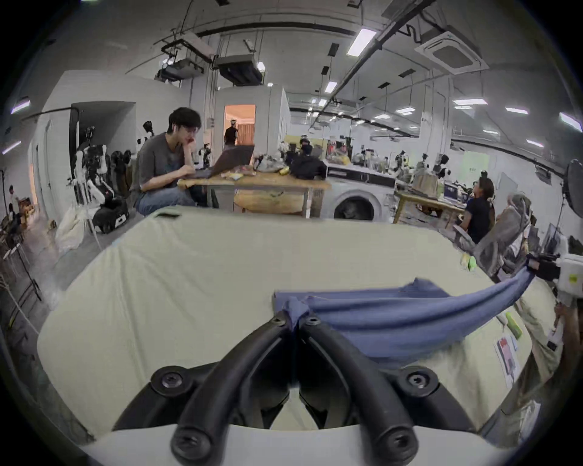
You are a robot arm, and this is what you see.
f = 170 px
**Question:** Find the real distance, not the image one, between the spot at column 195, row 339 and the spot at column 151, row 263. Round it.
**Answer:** about 1 ft

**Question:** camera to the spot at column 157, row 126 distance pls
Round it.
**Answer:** about 10 ft

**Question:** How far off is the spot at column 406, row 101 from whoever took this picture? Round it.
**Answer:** about 15 ft

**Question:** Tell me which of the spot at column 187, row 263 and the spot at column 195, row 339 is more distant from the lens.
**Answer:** the spot at column 187, row 263

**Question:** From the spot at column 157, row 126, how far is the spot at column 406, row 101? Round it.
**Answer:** about 29 ft

